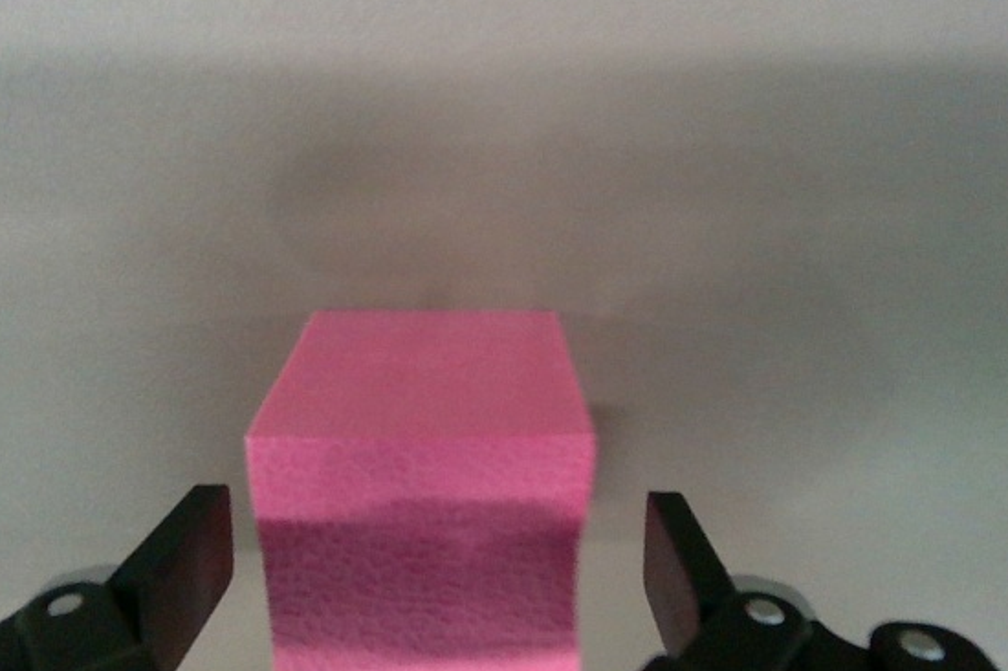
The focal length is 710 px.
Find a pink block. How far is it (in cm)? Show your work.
Location: (424, 451)
Edges: (253, 501), (587, 501)
Apparent size = 587 - 253 = 334 px
Real size ≈ 5.7 cm
Depth = focal length · real size / apparent size = 710 · 5.7 / 334 = 12.1 cm
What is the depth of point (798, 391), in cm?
18.6
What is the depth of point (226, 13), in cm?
14.3
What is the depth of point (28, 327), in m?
0.170
